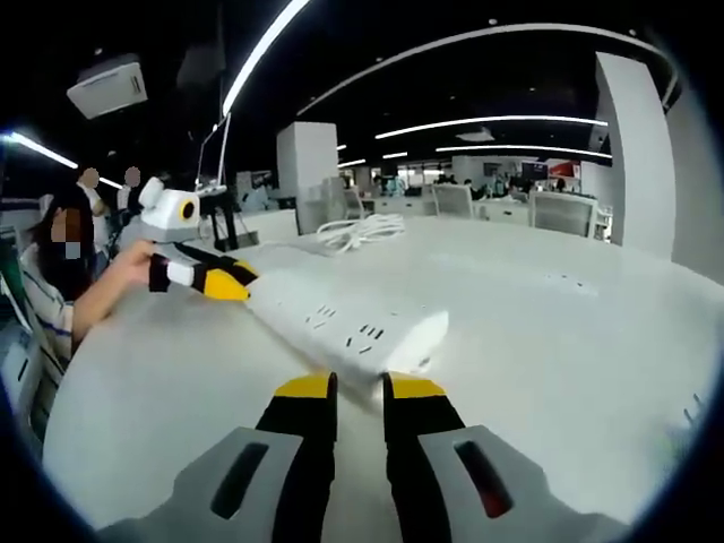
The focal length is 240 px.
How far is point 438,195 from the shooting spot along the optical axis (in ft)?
7.618

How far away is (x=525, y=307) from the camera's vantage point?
20.7 centimetres

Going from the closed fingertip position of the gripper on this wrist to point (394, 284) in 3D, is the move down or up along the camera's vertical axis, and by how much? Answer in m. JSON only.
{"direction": "up", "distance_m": 0.039}

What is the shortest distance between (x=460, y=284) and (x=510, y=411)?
19.4 centimetres

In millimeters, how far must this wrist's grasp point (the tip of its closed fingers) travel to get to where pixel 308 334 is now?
61

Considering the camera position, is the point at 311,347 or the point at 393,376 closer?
the point at 393,376

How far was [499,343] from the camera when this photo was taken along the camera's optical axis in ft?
0.532

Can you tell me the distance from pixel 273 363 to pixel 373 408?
85 mm

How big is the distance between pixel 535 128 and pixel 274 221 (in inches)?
194.37

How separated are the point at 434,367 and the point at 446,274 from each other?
0.188 meters

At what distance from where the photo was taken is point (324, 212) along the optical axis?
14.154ft

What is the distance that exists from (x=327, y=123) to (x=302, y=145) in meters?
0.767

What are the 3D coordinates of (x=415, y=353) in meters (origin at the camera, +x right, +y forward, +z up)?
(0.034, 0.140, -0.051)

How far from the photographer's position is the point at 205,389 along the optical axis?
130 mm

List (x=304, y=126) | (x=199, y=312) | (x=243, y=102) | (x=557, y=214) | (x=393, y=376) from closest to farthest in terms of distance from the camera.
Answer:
1. (x=393, y=376)
2. (x=199, y=312)
3. (x=557, y=214)
4. (x=243, y=102)
5. (x=304, y=126)

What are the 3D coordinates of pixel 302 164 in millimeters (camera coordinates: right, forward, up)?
(-1120, 4285, 2086)

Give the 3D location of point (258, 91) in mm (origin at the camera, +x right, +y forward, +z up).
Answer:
(-1627, 2795, 2894)

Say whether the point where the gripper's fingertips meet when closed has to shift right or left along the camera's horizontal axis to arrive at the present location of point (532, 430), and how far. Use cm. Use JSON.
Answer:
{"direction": "right", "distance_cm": 8.2}

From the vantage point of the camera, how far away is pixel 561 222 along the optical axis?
3.278 ft

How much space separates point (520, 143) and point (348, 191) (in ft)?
12.092

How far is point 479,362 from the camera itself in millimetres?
147

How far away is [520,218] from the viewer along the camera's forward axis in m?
1.739

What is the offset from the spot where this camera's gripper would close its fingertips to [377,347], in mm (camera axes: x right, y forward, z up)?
(-1, 8, 10)

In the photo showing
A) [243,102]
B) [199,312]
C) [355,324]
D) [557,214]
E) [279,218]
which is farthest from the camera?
[243,102]

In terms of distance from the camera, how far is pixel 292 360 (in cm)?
16.9

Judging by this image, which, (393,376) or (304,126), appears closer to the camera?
(393,376)

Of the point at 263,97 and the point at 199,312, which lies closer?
the point at 199,312
